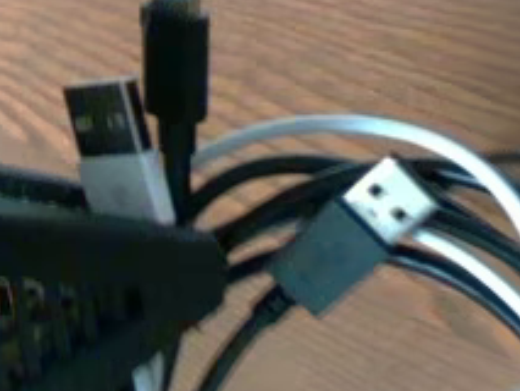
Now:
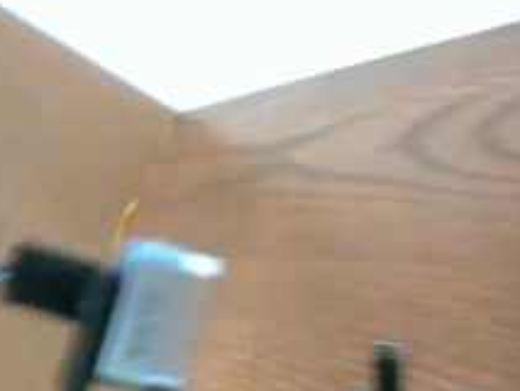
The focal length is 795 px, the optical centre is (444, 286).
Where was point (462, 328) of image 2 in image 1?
[337, 44]
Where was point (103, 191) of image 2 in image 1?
out of view
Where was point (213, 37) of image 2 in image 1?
out of view
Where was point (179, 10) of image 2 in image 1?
out of view
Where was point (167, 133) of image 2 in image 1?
out of view
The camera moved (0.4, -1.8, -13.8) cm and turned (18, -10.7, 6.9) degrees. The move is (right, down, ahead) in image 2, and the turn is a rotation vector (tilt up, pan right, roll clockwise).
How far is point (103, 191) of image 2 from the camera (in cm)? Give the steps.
Match in image 1: out of view, so can't triangulate
Depth ≈ 99.1 cm
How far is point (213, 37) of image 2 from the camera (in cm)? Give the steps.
Match in image 1: out of view, so can't triangulate
Depth ≈ 81.9 cm
